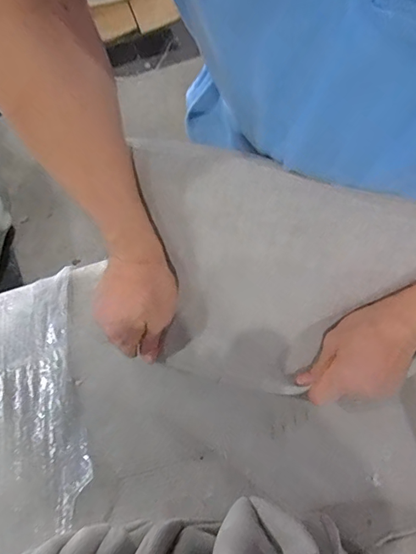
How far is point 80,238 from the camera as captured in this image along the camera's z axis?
1429 millimetres

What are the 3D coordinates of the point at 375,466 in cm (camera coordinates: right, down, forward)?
(19.3, 21.9, 46.0)

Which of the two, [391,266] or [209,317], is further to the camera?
[209,317]

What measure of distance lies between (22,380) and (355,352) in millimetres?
389

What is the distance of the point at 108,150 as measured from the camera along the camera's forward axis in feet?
1.194

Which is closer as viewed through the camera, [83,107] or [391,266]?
[83,107]

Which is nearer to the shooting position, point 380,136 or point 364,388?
point 380,136

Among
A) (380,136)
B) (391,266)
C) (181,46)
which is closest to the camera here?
(380,136)

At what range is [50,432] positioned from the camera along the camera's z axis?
0.497 metres

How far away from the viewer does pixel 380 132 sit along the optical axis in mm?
258

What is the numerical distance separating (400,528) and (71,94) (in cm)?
51.5

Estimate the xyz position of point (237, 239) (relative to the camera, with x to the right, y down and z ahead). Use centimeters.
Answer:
(2.9, -3.5, 41.6)

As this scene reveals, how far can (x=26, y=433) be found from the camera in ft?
1.645

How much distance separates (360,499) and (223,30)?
0.465 m

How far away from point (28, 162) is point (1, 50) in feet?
4.418

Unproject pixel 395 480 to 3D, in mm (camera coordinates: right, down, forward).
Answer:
(212, 232, 450)

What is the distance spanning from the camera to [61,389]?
0.516 m

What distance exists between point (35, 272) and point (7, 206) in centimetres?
25.3

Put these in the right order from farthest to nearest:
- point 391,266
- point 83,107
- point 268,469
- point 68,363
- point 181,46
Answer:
point 181,46, point 68,363, point 268,469, point 391,266, point 83,107

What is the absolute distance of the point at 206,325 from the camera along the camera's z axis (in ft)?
1.581

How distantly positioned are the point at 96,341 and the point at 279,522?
1.043 feet

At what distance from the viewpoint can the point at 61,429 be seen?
49.8cm

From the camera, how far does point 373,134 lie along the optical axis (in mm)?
263
